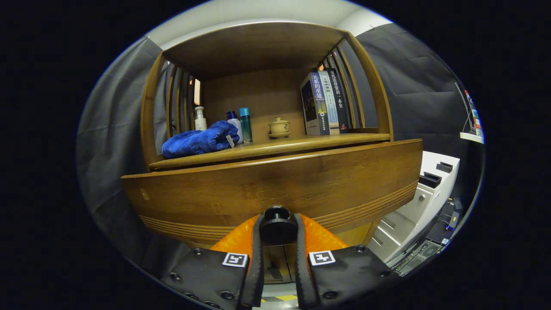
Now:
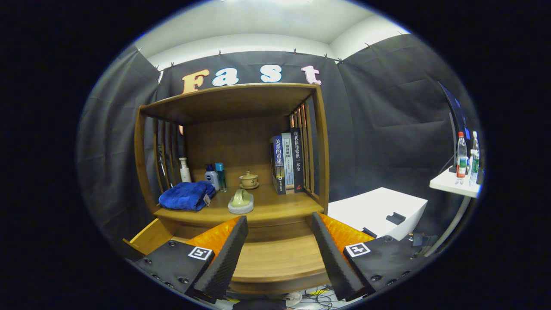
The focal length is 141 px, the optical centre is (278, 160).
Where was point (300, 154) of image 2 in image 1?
[340, 91]
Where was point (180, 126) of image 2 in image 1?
[197, 81]
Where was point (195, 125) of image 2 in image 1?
[213, 79]
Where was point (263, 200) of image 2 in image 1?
[305, 138]
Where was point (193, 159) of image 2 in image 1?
[211, 113]
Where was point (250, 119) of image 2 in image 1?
[276, 70]
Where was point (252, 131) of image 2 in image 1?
[279, 81]
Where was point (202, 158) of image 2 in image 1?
[221, 112]
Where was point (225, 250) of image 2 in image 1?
on the gripper
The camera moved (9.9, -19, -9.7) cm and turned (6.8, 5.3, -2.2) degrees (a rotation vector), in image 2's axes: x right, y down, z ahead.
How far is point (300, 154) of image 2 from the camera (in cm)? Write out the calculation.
Same point in image 1: (340, 91)
Lens distortion: too large to triangulate
Depth by eye ~ 54.6 cm
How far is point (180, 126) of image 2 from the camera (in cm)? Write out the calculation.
Same point in image 1: (197, 81)
Lens distortion: too large to triangulate
Depth by eye ~ 58.6 cm
